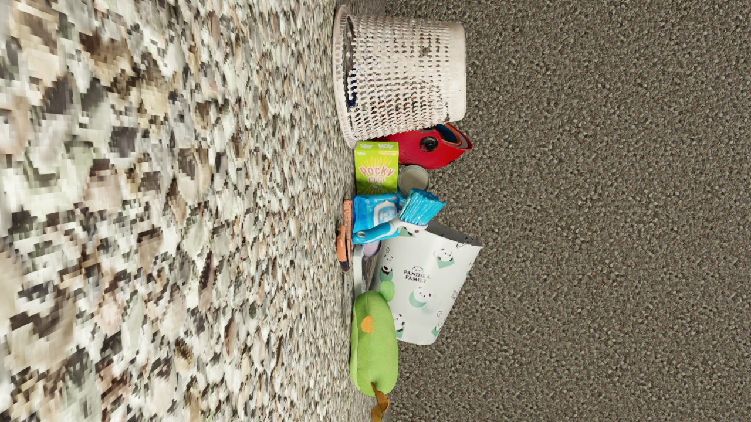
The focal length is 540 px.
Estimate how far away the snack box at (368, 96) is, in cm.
126.4
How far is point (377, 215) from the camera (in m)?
1.025
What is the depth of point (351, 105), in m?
1.009
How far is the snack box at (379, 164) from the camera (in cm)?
108.2
